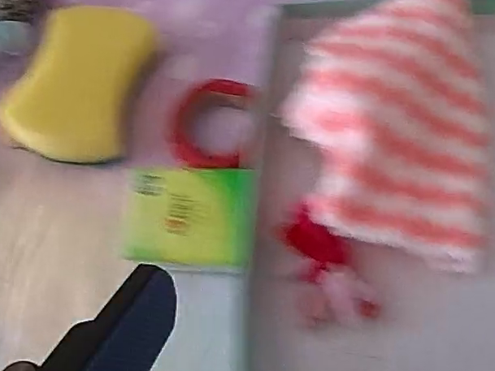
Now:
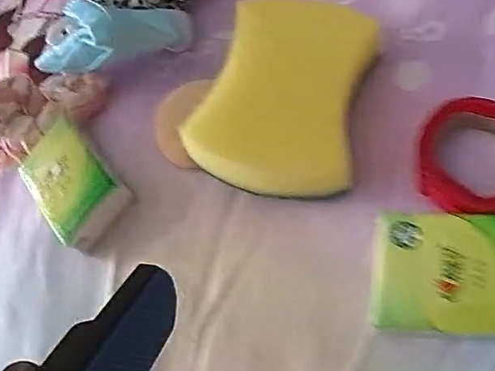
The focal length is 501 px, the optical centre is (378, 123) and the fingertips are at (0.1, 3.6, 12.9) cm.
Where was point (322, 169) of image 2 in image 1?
[92, 140]
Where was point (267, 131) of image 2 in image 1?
[60, 113]
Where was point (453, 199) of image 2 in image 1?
[193, 158]
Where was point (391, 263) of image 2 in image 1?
[136, 206]
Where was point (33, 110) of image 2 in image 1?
out of view
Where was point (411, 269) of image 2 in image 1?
[150, 211]
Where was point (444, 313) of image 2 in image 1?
[171, 245]
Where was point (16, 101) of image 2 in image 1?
out of view
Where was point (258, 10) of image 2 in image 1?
[66, 18]
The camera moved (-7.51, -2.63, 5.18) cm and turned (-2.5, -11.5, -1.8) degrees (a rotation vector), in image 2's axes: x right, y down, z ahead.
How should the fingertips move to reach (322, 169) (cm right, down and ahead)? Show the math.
Same point in image 1: (92, 140)
Lens distortion: too large to triangulate
Estimated depth: about 20.4 cm
Right of the camera = (x - centre x) * depth / focal length = (322 - 378) * 20.4 / 501 = -2.3 cm
Down from the camera = (y - centre y) * depth / focal length = (169 - 123) * 20.4 / 501 = 1.9 cm
From the fingertips = (right, down, depth) - fingertips = (-2.3, 1.9, 20.4) - (0.1, 3.6, 12.9) = (-2.4, -1.7, 7.5) cm
Between the fingers? no
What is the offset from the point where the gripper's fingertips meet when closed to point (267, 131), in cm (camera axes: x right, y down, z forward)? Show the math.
Same point in image 1: (60, 113)
Lens distortion: too large to triangulate
Estimated depth: about 20.7 cm
Right of the camera = (x - centre x) * depth / focal length = (267 - 378) * 20.7 / 501 = -4.6 cm
Down from the camera = (y - centre y) * depth / focal length = (131 - 123) * 20.7 / 501 = 0.3 cm
From the fingertips = (right, down, depth) - fingertips = (-4.6, 0.3, 20.7) - (0.1, 3.6, 12.9) = (-4.7, -3.3, 7.8) cm
Between the fingers? no
